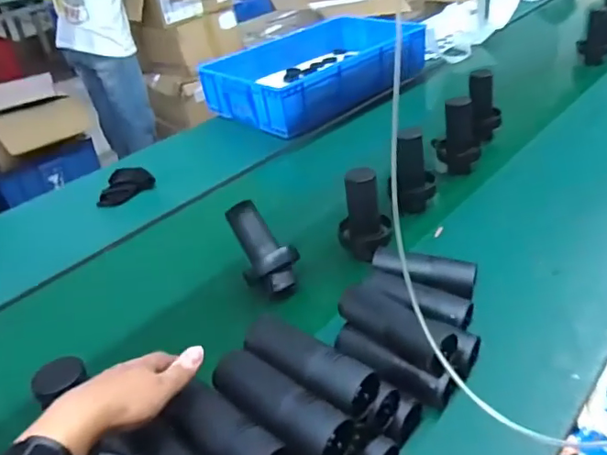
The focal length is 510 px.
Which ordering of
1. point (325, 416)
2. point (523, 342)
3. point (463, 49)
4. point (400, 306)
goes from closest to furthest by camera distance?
point (325, 416) < point (400, 306) < point (523, 342) < point (463, 49)

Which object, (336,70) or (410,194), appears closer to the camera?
(410,194)

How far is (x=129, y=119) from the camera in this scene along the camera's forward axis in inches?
101.58

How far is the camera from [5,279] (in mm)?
1219

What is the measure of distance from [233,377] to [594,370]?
47.7cm

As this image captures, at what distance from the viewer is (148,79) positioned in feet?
8.294

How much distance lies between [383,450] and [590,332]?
14.40 inches

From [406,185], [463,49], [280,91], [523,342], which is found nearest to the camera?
[523,342]

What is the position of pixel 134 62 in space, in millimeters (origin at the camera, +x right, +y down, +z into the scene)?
(-802, -785, 2452)

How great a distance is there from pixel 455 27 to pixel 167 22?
4.322 ft

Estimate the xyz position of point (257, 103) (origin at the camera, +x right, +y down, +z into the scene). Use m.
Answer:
(-0.125, -0.340, 1.397)

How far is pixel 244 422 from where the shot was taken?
1.707 ft

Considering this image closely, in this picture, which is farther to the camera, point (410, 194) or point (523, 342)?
point (410, 194)

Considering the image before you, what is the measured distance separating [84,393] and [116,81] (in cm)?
227.8

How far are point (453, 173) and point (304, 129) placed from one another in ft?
1.417

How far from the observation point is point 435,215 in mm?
1023

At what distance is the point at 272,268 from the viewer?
85.4 centimetres

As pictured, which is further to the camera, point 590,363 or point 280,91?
point 280,91

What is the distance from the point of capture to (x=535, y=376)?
0.716 meters

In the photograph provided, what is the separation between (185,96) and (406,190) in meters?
1.848

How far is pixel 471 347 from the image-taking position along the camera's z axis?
0.669m

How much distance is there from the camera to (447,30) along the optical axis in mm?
1995

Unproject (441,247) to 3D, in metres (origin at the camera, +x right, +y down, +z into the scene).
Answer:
(0.256, 0.036, 0.943)
